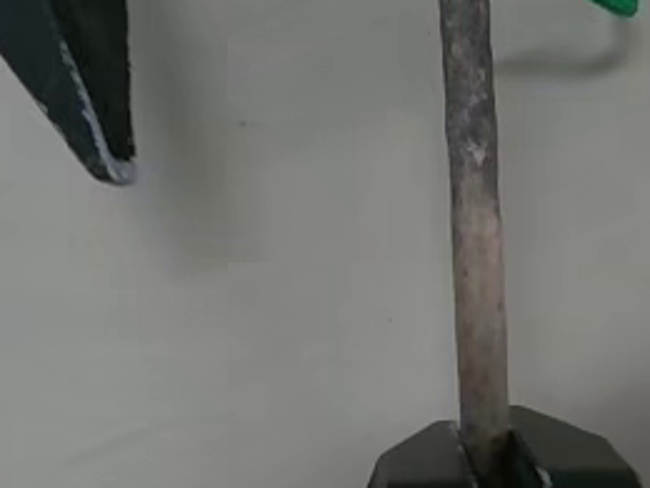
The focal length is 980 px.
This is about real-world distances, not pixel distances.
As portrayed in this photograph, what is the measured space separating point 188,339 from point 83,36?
3.8cm

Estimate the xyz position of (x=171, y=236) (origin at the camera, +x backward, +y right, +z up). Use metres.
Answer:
(-0.118, -0.018, 0.001)

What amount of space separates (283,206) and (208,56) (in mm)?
21

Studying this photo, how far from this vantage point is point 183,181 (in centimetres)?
11.9

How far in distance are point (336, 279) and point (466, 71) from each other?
29 millimetres

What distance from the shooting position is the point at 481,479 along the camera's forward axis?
8.7 cm

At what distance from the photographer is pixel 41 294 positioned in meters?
0.12

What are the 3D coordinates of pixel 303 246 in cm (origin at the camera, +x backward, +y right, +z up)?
(-11.5, -0.2, 0.0)

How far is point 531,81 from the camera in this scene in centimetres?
11.5

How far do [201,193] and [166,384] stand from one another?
2.3 cm

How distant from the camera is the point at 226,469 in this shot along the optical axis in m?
0.11

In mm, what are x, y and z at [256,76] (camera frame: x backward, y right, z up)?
(-121, -8, 20)

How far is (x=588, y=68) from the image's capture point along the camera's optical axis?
0.377 ft

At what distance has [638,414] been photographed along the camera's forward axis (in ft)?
0.35

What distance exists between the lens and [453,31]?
3.90 inches

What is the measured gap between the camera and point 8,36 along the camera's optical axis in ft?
0.30
